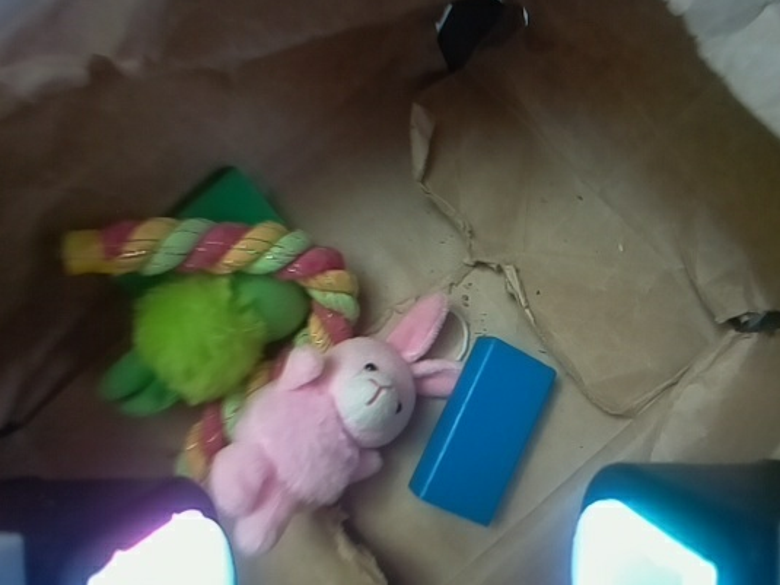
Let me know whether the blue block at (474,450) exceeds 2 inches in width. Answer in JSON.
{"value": false}
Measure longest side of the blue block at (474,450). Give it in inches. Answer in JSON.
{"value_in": 2.5}
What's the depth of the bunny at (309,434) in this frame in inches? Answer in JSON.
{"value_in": 6.0}
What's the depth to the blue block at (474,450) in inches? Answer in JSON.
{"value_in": 6.8}
